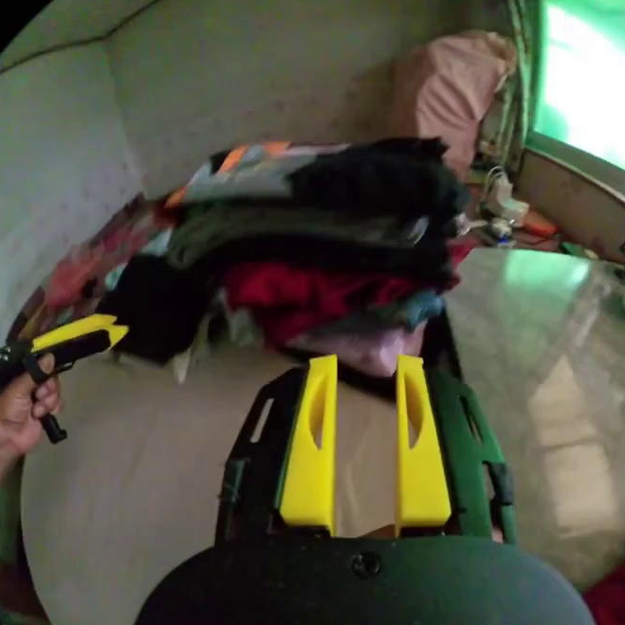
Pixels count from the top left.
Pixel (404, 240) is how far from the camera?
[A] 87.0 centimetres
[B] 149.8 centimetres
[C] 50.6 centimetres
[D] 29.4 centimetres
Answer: [D]
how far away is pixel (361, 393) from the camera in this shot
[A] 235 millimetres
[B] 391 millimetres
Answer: [B]
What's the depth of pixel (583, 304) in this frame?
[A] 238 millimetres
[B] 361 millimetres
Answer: [B]
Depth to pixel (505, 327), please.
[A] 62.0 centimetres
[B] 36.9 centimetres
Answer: [B]
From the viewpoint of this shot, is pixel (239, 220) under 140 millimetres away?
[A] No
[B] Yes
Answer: [A]
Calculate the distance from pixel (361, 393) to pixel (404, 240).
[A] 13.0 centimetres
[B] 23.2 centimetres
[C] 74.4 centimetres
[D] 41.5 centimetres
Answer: [B]
